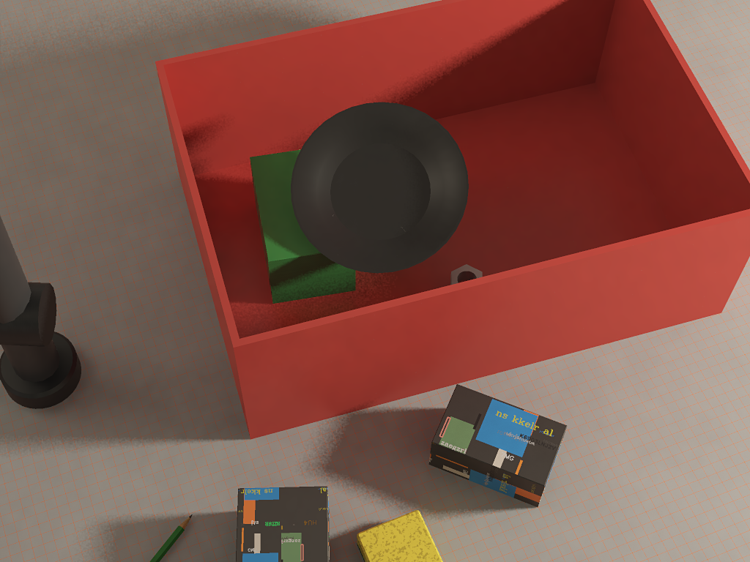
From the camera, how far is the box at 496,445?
Approximately 1.32 m
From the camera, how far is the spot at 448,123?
Approximately 1.64 m
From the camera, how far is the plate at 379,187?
Approximately 1.43 m
